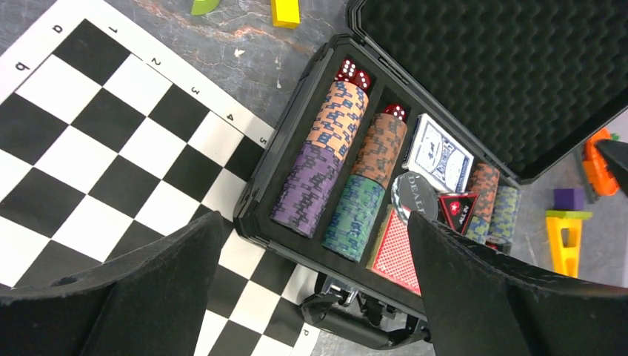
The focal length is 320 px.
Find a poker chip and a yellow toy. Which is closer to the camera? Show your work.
Poker chip: at (378, 155), depth ≈ 28.6 cm
Yellow toy: at (561, 220), depth ≈ 54.8 cm
Compare the depths: 28.6 < 54.8
Closer: poker chip
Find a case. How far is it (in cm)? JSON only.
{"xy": [509, 67], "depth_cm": 34.8}
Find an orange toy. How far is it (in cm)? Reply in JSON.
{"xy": [603, 181], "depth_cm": 61.5}
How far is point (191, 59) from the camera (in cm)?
28.0
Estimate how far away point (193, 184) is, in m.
0.274
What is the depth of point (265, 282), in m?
0.301
